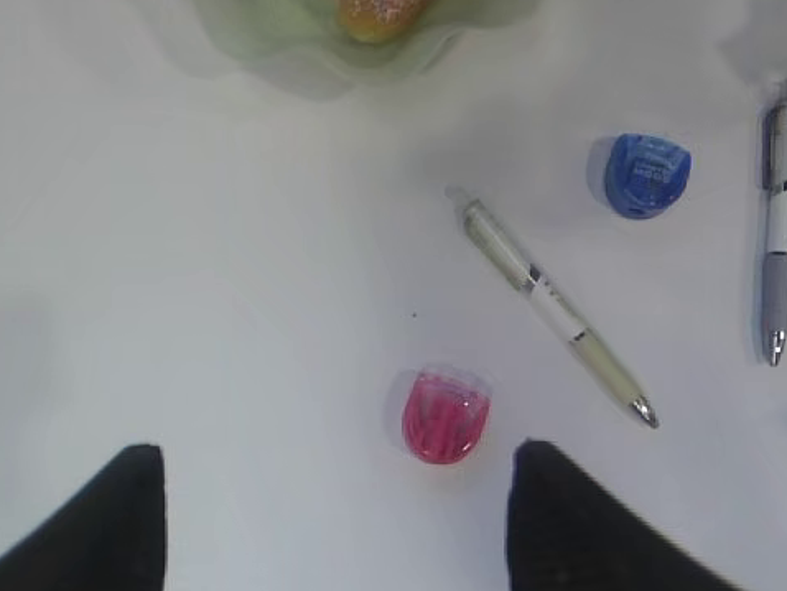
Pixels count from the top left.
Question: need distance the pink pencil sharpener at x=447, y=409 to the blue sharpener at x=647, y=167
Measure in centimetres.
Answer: About 15.6 centimetres.

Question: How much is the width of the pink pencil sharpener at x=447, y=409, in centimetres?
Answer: Best guess: 3.7 centimetres.

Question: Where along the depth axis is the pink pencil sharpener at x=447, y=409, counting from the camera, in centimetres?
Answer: 38.3 centimetres.

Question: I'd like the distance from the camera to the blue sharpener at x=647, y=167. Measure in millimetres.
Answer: Depth: 402 millimetres.

